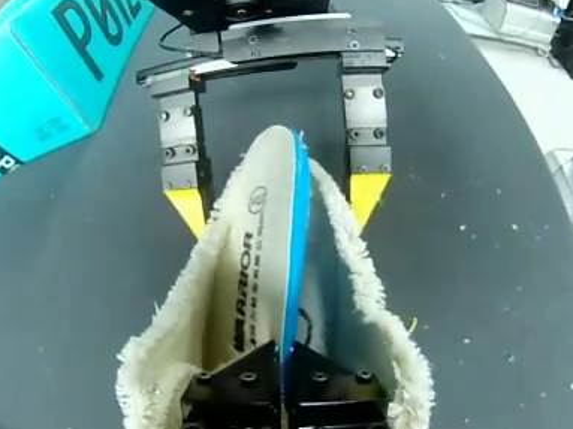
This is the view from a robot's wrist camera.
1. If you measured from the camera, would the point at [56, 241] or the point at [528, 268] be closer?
The point at [528, 268]
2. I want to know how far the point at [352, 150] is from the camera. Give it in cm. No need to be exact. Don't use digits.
Fourteen centimetres
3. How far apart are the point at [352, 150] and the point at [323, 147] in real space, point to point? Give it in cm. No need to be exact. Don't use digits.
Eight centimetres
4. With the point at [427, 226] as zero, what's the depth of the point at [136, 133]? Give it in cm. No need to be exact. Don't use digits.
Seven centimetres
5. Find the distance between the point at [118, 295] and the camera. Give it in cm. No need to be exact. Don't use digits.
Nineteen centimetres
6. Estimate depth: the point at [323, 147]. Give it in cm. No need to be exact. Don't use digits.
Twenty-two centimetres
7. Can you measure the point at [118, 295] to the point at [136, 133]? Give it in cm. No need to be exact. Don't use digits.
Fifteen centimetres
